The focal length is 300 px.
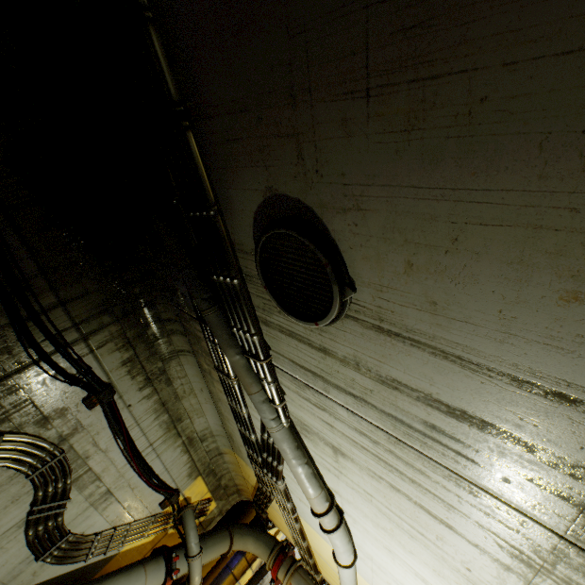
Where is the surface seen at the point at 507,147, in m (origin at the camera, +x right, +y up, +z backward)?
(0.76, 0.51, -1.07)

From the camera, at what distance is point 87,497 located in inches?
186

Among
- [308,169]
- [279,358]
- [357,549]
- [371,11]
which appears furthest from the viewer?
[357,549]

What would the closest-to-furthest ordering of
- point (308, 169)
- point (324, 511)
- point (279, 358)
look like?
point (308, 169)
point (279, 358)
point (324, 511)

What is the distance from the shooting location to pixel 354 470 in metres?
3.03

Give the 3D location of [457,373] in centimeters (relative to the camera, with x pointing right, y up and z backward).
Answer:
(90, -44, -166)

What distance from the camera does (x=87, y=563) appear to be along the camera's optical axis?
5.04 metres

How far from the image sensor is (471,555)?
92.6 inches

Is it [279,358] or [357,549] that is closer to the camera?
[279,358]

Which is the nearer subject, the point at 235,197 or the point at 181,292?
the point at 235,197

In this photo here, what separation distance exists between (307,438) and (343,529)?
134 centimetres

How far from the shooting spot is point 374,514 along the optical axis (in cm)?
320

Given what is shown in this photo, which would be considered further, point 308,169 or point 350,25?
point 308,169

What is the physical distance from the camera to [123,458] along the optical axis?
5012 mm

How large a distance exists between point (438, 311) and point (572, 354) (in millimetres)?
529

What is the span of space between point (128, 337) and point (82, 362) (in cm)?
65

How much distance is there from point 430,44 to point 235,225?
1698 millimetres

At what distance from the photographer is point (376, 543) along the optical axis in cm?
351

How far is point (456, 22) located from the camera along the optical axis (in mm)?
1009

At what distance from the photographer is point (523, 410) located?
1.50 metres

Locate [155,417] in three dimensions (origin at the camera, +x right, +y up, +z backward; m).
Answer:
(-2.40, -2.18, -5.26)

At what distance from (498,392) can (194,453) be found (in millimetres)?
6213

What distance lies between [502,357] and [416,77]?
1276 millimetres
